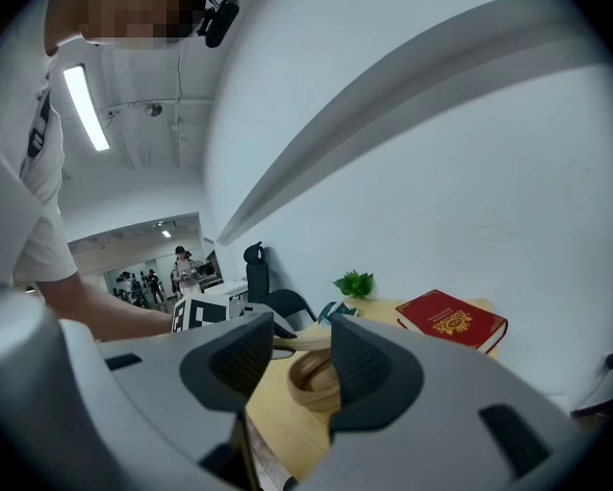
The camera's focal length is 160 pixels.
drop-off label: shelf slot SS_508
1. Who's farther from the camera here, the spot at 343,332 or the spot at 296,288?
the spot at 296,288
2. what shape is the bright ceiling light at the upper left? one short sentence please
it's a long, thin rectangle.
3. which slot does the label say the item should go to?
shelf slot SS_508
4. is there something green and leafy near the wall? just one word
yes
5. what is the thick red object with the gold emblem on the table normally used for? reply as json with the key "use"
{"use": "reading"}
6. Find the distance between the spot at pixel 316,378 and the camera. (Unit: centimetres) A rough figure will do.
approximately 34cm
